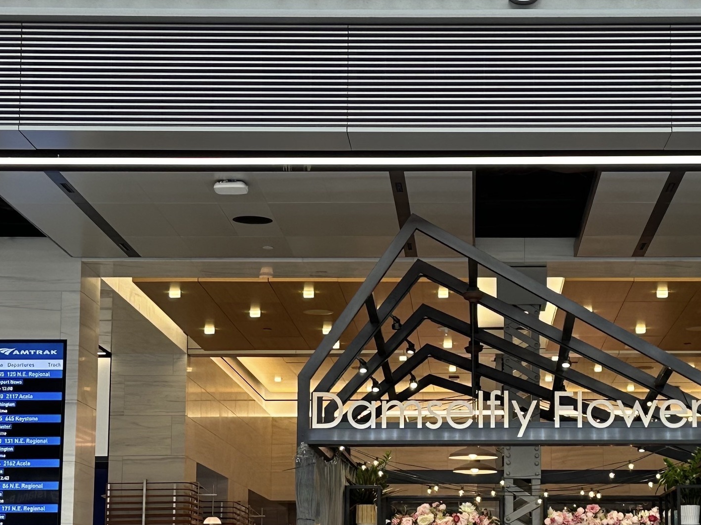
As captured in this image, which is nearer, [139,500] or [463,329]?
[463,329]

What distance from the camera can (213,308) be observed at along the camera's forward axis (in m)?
14.3

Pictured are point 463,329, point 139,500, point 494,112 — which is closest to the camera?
point 494,112

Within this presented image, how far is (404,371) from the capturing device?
11.7 metres

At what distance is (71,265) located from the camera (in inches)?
470

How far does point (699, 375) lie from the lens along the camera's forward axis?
8.73 m

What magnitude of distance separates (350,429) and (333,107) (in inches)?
76.6

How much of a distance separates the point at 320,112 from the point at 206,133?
2.18ft

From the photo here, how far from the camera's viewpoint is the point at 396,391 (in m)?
13.3

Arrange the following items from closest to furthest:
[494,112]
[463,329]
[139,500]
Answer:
1. [494,112]
2. [463,329]
3. [139,500]

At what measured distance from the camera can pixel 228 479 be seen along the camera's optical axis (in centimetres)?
1904

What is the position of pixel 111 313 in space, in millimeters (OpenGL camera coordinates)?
(-2294, -505, -14030)

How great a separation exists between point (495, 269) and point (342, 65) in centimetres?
169

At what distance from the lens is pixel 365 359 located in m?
12.5

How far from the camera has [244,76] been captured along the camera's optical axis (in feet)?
27.5

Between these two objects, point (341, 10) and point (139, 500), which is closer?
point (341, 10)

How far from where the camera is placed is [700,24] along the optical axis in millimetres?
8220

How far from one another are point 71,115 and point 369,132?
67.0 inches

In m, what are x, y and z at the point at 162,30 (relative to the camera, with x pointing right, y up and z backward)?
(-1.07, 1.33, -8.44)

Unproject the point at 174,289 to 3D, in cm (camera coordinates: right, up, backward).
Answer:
(-162, -25, -1341)

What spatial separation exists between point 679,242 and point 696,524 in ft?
7.28

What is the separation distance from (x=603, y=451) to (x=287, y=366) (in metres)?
5.21

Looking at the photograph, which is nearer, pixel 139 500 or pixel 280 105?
pixel 280 105
